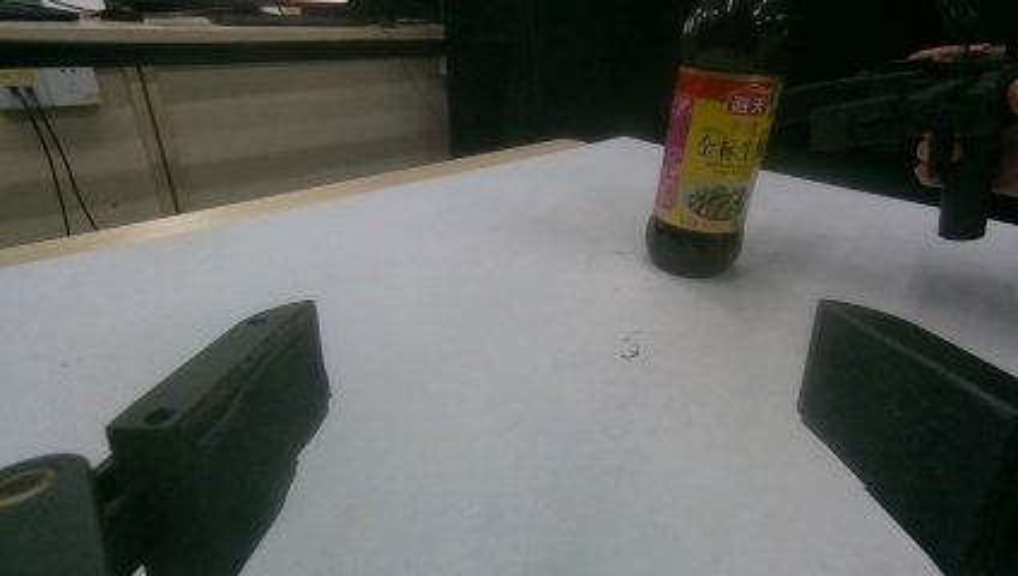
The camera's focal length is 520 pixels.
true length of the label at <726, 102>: 4 in.
